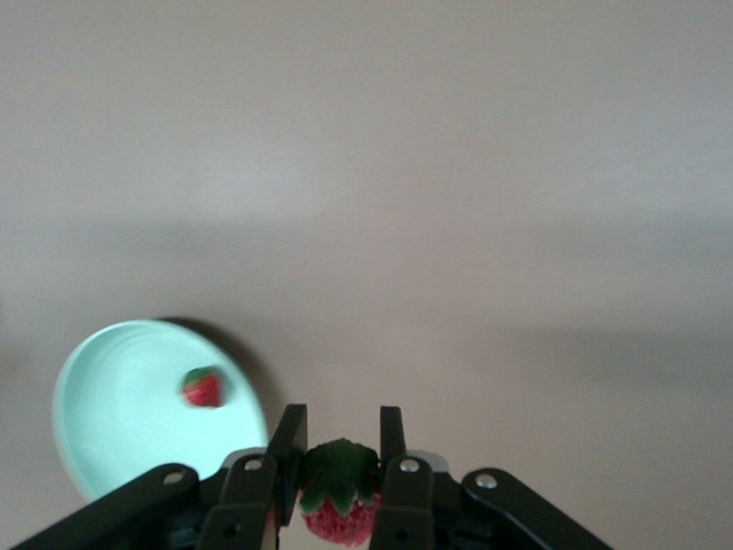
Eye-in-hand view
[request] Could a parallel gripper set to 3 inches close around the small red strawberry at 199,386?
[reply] Yes.
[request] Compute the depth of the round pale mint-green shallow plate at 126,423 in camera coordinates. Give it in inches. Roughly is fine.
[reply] In this image, the depth of the round pale mint-green shallow plate at 126,423 is roughly 16 inches.
